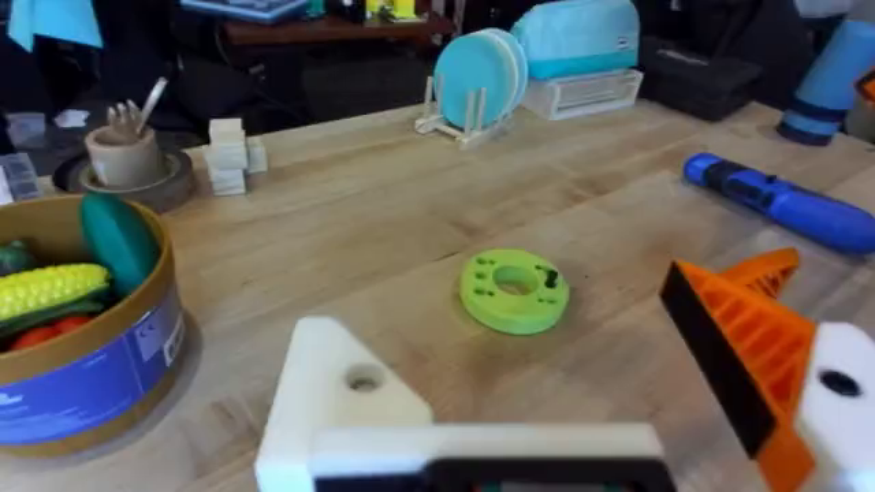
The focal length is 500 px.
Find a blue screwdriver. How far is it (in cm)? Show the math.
Location: (784, 202)
Edge pixels: (774, 222), (789, 182)
Size in the image = √((789 - 774)² + (222 - 182)²) = 43 px
Actual size ≈ 4.5 cm
Depth = focal length · actual size / size in the image = 500 · 4.5 / 43 = 52.3 cm
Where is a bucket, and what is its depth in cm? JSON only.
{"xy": [95, 369], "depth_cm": 25.5}
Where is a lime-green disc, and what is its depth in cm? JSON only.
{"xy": [513, 290], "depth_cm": 42.9}
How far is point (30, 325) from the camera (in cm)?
27.0
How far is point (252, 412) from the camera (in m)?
0.323
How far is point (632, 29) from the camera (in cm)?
77.9
